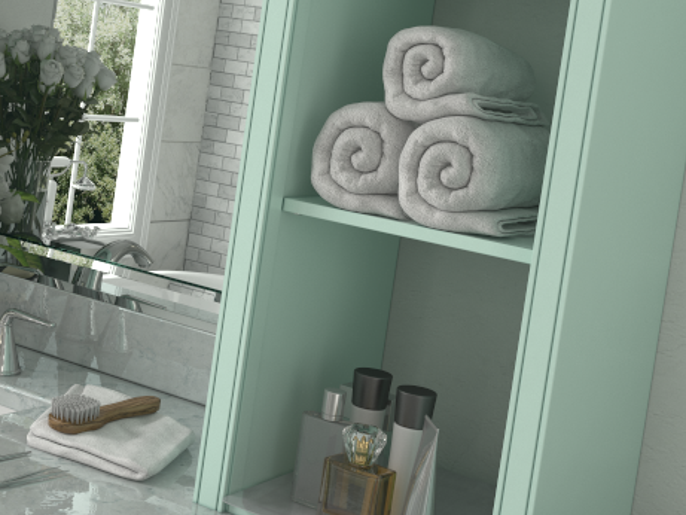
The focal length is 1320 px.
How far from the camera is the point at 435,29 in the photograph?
1.77 m

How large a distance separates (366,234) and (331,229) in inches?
4.7

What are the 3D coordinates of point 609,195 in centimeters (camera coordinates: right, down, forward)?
(34, -8, 171)

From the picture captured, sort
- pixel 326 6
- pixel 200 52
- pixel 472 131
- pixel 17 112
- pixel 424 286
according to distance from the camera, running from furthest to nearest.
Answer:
pixel 17 112, pixel 200 52, pixel 424 286, pixel 326 6, pixel 472 131

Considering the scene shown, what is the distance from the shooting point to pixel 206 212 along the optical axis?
2426 millimetres

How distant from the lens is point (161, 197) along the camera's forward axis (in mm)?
2476

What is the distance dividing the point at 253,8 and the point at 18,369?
2.62 feet

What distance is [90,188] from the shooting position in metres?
2.56

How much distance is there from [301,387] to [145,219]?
2.01ft

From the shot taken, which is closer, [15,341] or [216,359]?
[216,359]

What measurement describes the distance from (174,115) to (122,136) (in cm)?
13

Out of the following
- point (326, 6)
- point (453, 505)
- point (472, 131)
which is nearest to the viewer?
point (472, 131)

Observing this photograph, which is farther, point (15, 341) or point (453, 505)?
point (15, 341)

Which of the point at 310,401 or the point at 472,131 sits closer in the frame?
the point at 472,131

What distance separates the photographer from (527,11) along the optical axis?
82.8 inches

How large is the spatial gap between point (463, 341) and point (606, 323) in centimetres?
43

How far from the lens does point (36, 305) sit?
8.61 ft

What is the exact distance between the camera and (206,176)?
7.95ft

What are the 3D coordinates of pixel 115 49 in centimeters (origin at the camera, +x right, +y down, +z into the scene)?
(-44, -40, 251)

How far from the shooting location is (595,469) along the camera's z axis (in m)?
1.88

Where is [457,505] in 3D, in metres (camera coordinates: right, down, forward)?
(0.17, 0.37, 2.05)

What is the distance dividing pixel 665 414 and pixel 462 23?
0.69 meters

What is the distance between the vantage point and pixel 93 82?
100 inches
